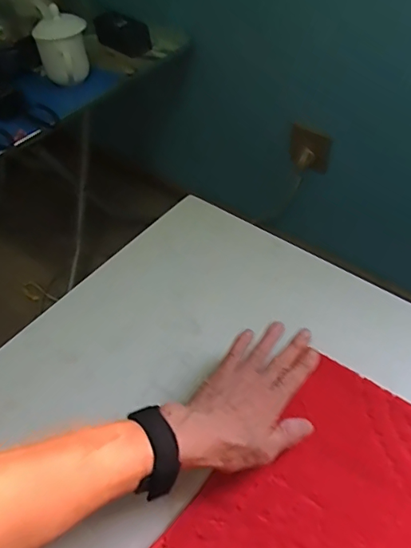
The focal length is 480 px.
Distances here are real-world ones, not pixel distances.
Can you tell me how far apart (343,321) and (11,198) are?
0.991 metres

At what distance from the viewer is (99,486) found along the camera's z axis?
347 mm

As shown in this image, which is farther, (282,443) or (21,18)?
(21,18)

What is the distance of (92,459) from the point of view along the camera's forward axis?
1.158 feet

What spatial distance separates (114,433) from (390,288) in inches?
39.33

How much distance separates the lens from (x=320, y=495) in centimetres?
45.0

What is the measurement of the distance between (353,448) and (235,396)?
0.424 feet

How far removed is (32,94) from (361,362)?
1149mm

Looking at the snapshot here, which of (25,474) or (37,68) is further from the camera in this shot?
(37,68)

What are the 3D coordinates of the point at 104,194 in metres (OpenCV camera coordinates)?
(-0.246, -0.194, 1.160)

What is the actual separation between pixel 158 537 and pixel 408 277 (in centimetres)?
99.1

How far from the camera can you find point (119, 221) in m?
1.241

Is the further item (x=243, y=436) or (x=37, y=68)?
(x=37, y=68)

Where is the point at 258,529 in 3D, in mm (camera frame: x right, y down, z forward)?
(48, 228, 439)

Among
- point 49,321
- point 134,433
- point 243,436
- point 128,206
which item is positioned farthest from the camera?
point 128,206

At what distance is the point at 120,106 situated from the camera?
98.9 centimetres

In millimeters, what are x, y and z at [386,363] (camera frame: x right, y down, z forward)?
(541, 266, 1437)

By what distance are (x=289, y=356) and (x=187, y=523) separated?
0.184m

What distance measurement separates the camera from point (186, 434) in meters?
0.413

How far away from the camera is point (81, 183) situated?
109.0 centimetres

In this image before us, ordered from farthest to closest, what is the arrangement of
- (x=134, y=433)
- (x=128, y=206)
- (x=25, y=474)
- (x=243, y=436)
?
1. (x=128, y=206)
2. (x=243, y=436)
3. (x=134, y=433)
4. (x=25, y=474)

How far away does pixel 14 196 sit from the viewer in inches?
48.10

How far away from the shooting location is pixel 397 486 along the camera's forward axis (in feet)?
1.466
